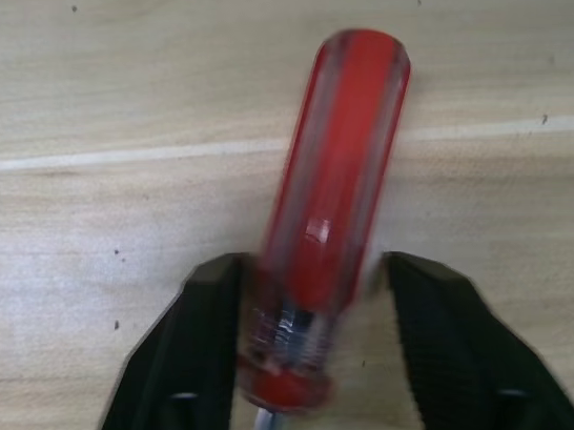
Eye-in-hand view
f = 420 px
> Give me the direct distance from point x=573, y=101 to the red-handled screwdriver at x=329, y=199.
7.5 cm
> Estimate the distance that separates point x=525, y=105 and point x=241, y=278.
8.8 cm
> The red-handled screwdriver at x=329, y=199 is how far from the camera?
9.4 cm
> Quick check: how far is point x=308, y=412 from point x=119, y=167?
7.9 cm
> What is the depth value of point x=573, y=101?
11.2 cm
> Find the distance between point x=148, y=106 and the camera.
11.4 cm
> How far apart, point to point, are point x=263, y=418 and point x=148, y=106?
8.7 cm
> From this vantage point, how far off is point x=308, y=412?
9.8 cm
